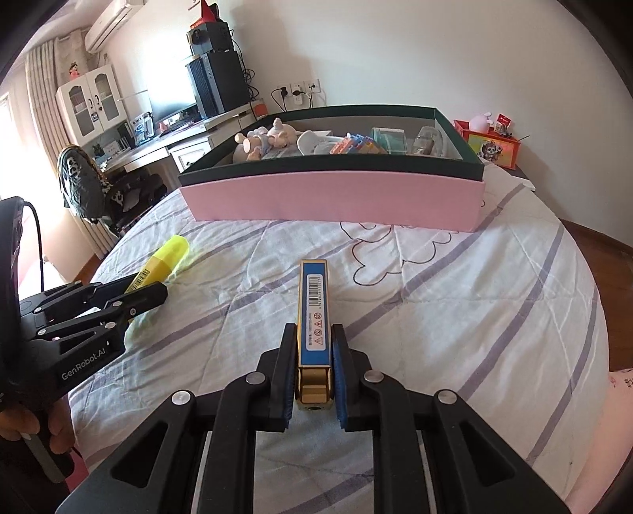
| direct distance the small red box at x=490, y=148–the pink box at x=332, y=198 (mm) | 1174 |
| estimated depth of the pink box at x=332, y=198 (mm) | 186 |
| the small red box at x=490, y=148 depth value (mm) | 822 |
